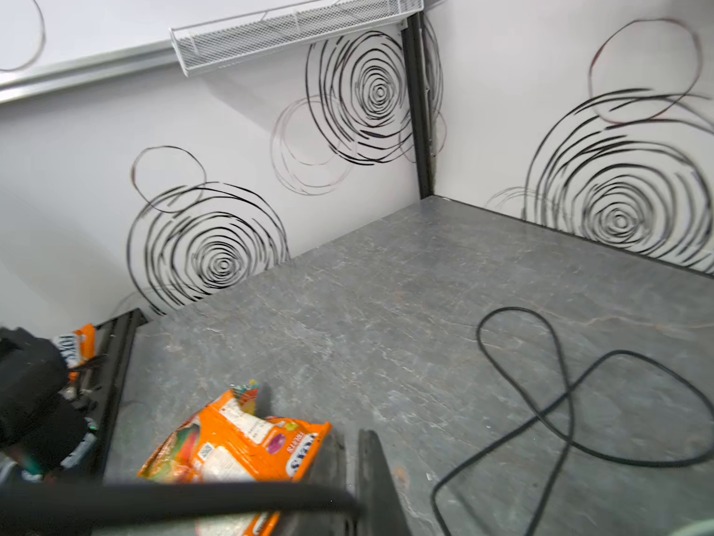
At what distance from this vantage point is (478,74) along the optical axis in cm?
62.6

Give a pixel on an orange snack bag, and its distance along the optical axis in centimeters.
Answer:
(241, 446), 27.7 centimeters

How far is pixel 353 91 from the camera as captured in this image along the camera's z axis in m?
0.693

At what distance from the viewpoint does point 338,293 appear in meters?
0.528

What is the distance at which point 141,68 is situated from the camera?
1.633 ft

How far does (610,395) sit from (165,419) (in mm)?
486

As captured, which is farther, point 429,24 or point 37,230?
point 429,24

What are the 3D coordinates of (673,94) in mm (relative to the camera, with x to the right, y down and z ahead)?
(391, -201, 400)

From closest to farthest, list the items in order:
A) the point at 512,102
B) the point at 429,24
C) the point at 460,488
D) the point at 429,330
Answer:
the point at 460,488
the point at 429,330
the point at 512,102
the point at 429,24

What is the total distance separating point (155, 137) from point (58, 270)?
0.288m

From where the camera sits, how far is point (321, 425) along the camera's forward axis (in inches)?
13.08

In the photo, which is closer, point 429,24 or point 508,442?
point 508,442

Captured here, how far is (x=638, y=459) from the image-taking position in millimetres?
251

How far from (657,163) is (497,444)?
0.425m

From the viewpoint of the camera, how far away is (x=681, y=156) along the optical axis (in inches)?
16.24

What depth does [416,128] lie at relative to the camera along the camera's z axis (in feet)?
2.569

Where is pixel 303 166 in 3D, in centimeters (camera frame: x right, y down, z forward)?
(-12.2, -21.1, 69.6)

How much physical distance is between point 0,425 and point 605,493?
1.726 ft
